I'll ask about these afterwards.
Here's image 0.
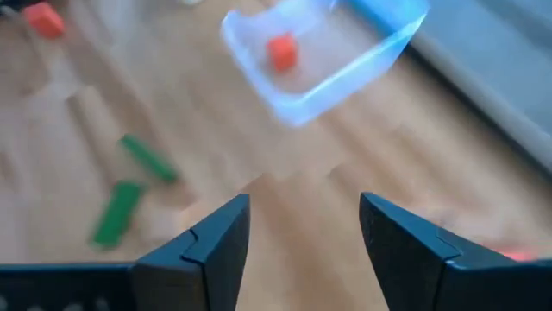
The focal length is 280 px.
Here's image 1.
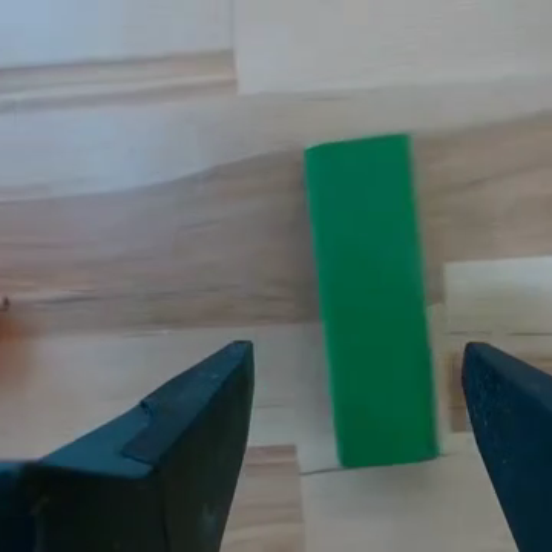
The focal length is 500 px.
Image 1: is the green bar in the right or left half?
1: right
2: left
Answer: 1: right
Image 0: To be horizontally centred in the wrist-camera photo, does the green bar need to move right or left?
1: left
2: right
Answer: 2: right
